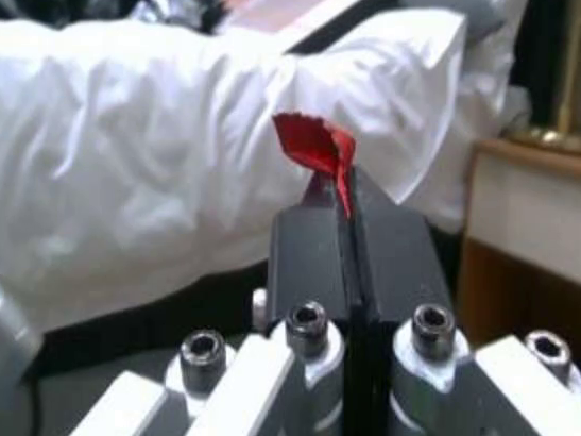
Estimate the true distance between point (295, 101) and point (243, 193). 145 millimeters
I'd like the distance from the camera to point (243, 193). 764 millimeters
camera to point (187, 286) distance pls 779 millimeters
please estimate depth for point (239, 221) 772 millimeters
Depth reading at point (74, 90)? 635 millimeters
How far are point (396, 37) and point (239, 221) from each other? 395 millimeters
